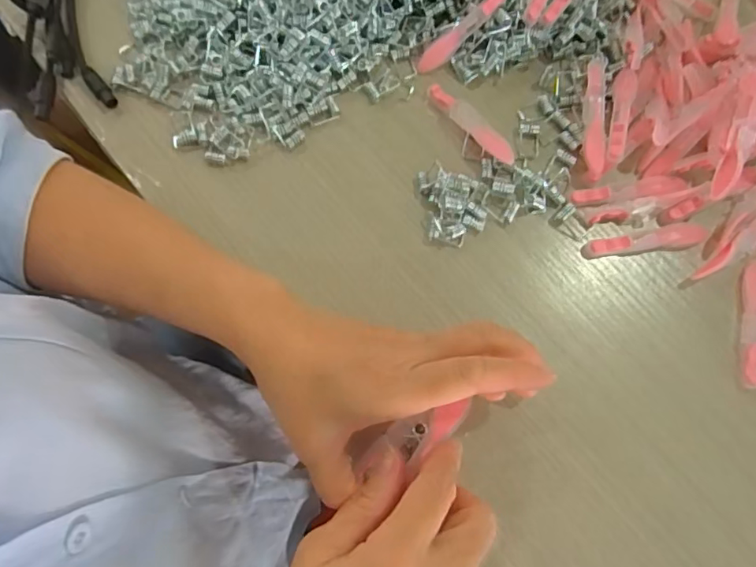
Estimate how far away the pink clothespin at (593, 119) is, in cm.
34.7
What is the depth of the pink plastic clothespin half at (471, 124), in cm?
34.9
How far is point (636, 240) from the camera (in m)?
0.327
